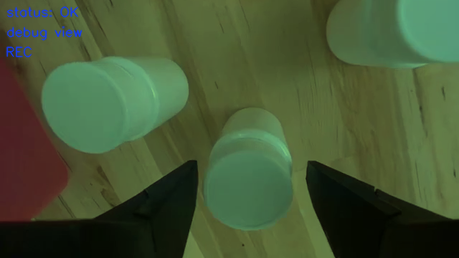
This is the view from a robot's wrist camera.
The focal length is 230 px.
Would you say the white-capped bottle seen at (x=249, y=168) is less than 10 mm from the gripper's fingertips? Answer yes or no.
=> no
